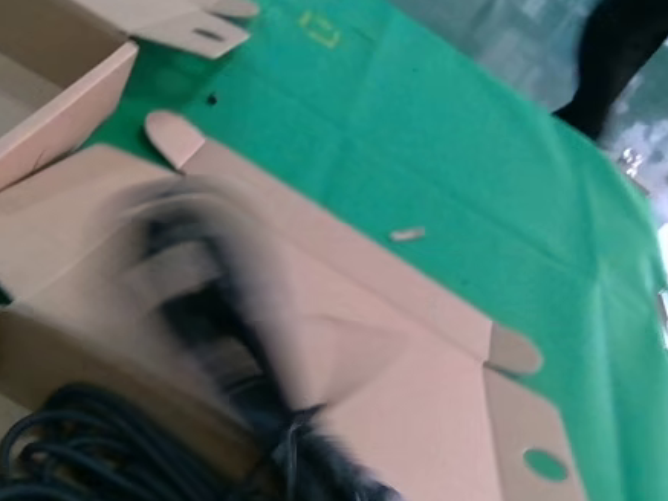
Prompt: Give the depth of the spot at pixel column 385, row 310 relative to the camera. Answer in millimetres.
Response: 374

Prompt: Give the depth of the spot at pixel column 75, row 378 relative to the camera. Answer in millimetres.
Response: 233

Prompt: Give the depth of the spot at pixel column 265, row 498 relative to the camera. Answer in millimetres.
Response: 233

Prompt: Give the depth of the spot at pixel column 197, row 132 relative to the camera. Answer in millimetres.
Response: 404

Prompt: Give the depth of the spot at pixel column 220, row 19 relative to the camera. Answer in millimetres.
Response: 507

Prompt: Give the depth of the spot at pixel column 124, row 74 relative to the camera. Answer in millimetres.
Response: 351

